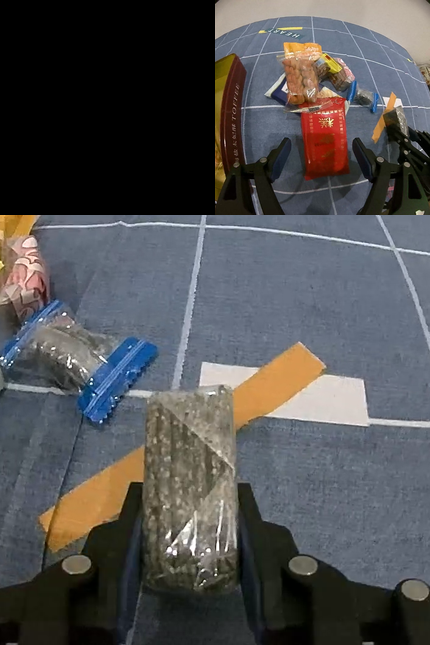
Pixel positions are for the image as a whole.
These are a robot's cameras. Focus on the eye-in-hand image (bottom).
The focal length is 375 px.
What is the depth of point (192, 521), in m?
0.096
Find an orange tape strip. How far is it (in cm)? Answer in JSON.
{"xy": [105, 496], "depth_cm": 13.4}
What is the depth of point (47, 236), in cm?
22.5
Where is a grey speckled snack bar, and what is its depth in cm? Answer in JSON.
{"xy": [189, 484], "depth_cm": 10.1}
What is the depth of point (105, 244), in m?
0.213
